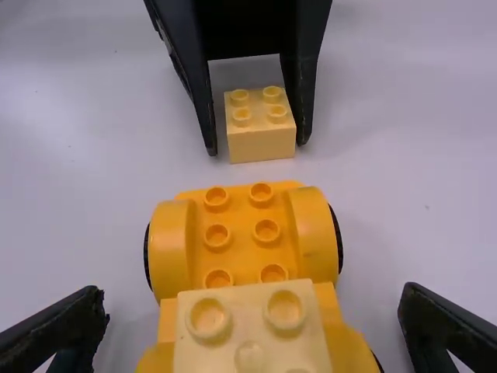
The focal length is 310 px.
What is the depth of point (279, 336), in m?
0.06
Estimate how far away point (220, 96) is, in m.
0.20
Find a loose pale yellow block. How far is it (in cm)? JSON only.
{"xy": [262, 144], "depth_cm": 14.6}
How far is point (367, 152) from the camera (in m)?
0.15
